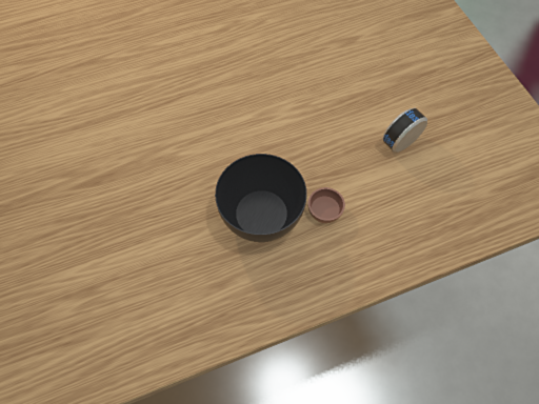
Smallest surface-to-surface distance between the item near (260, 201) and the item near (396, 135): 19.1 cm
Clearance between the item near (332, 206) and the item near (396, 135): 13.6 cm
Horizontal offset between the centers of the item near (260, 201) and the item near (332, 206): 11.6 cm
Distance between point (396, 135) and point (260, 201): 27.4 cm
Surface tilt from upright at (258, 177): 30 deg
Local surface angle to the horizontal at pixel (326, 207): 0 deg
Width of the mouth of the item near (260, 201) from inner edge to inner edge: 15.0 cm
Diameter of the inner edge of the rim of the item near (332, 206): 5.9 cm
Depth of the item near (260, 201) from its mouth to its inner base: 8.0 cm
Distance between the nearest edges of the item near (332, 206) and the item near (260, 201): 1.6 cm
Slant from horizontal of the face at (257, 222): 0 deg
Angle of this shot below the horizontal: 63 deg
